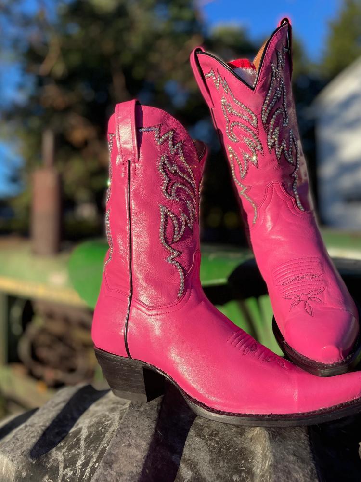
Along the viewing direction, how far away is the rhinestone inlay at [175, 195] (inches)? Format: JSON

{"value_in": 24.6}

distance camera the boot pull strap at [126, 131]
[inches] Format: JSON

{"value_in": 24.0}

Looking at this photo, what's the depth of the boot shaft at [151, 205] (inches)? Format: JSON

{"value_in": 24.3}

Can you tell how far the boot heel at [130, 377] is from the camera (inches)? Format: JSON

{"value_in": 24.7}

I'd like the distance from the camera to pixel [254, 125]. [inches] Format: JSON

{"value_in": 25.7}

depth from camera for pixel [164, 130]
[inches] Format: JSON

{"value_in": 24.4}

